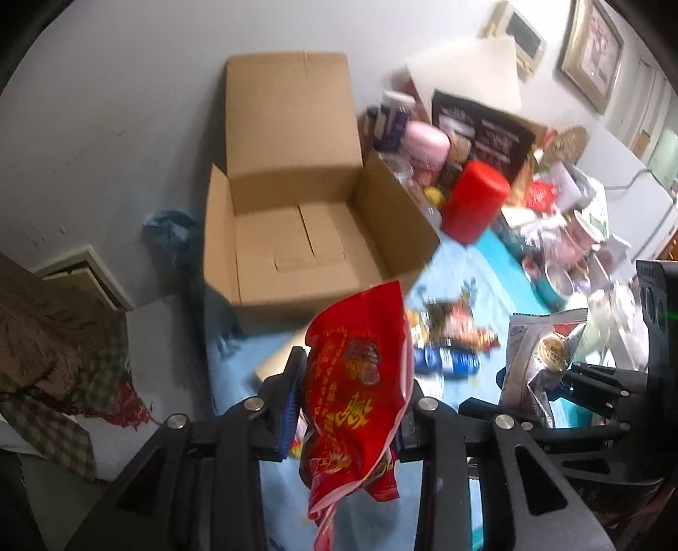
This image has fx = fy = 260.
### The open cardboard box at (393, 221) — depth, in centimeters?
37.0

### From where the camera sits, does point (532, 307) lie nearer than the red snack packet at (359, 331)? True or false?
false

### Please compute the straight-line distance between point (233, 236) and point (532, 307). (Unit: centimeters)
55.3

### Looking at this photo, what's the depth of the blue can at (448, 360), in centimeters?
28.5

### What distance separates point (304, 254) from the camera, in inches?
15.5

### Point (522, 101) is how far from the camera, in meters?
0.485

